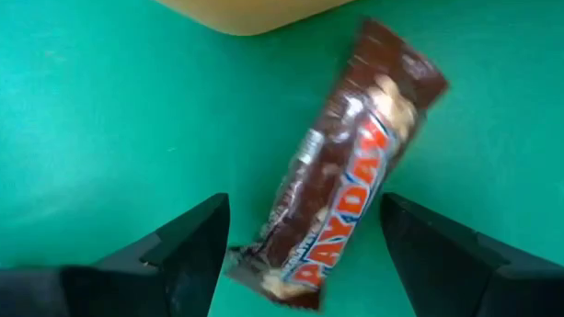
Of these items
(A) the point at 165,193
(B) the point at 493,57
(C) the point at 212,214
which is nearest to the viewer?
(C) the point at 212,214

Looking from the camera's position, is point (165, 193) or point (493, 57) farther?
point (165, 193)

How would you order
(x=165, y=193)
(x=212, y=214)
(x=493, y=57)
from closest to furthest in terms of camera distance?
(x=212, y=214) < (x=493, y=57) < (x=165, y=193)

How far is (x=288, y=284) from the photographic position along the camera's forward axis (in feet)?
0.32

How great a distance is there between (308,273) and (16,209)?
0.453 ft

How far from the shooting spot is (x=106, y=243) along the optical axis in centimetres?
13.0

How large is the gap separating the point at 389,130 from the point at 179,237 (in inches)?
2.48

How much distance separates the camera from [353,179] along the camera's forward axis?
8.6 centimetres

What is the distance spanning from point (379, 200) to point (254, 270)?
0.05 m

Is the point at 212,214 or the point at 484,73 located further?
the point at 484,73

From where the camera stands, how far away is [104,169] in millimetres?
128

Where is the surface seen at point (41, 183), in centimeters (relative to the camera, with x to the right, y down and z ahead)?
(-10.9, 1.1, 13.2)

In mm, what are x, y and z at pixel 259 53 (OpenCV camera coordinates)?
(-9, -41, 115)

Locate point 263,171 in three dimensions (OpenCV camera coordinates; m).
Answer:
(-0.007, 0.005, 0.118)

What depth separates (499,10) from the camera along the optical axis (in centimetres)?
10.3

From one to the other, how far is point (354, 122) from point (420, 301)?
0.06m

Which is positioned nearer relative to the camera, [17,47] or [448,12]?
[448,12]

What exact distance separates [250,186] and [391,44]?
71 mm

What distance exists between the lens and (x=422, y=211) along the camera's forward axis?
8.6 centimetres

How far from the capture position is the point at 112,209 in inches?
5.06

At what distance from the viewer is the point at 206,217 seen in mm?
81

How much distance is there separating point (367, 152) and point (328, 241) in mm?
29

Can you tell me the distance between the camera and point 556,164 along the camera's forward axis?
10.4 centimetres
